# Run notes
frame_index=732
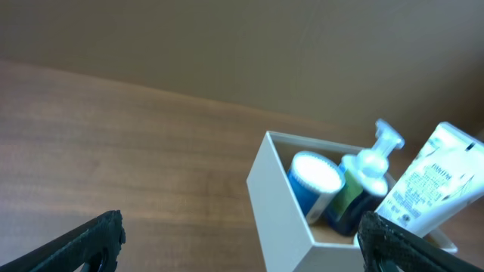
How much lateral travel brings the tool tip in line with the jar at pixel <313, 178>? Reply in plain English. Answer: Measured sideways from the fingers, the position of the jar at pixel <313, 178> is 10.1 cm right.
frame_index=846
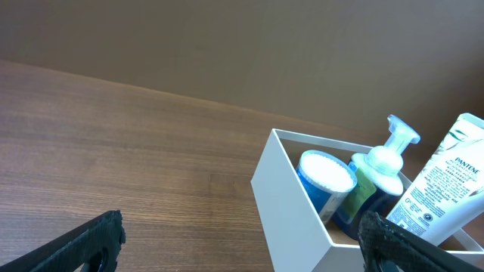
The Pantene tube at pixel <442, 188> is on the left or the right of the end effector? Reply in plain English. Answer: From the hand's current position, the Pantene tube at pixel <442, 188> is to the right.
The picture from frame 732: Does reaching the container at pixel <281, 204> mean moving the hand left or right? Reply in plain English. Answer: To line up with the container at pixel <281, 204>, the gripper must shift right.
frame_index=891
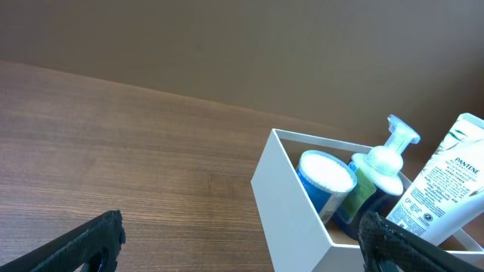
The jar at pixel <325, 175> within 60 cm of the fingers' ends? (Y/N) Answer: Y
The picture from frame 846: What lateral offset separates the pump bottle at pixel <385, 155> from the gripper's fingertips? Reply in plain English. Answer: The lateral move that lines the hand up with the pump bottle at pixel <385, 155> is 18.6 cm right.
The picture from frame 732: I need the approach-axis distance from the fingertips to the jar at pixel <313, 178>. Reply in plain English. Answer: Along where the gripper points, the separation between its tips and the jar at pixel <313, 178> is 21.3 cm.
